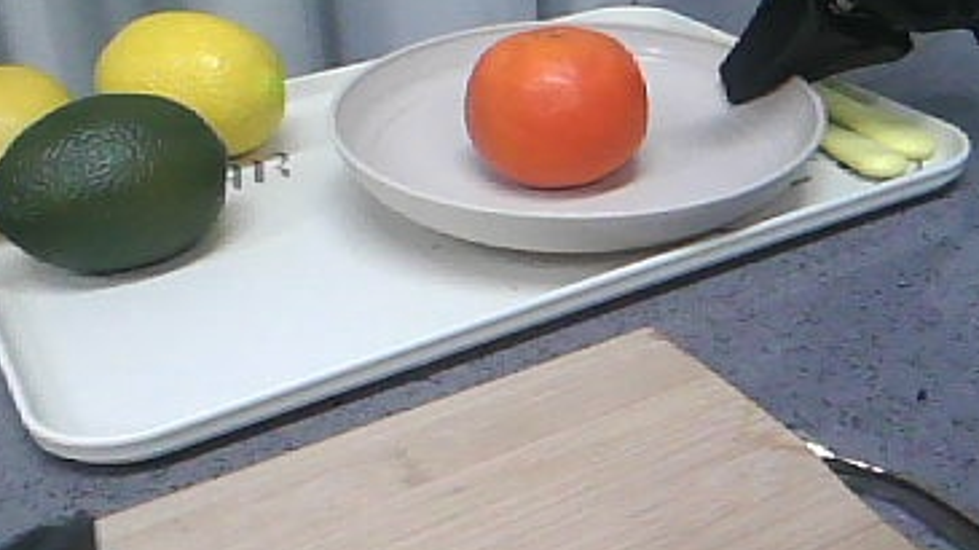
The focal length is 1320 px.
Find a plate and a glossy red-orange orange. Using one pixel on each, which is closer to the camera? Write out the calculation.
Plate: at (714, 159), depth ~ 55.3 cm
Glossy red-orange orange: at (559, 87), depth ~ 48.4 cm
Depths: 48.4 < 55.3
Answer: glossy red-orange orange
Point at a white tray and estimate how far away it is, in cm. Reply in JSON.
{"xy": [315, 293], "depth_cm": 47.4}
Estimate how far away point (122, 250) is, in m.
0.46
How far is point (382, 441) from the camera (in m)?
0.37
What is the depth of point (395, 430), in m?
0.38
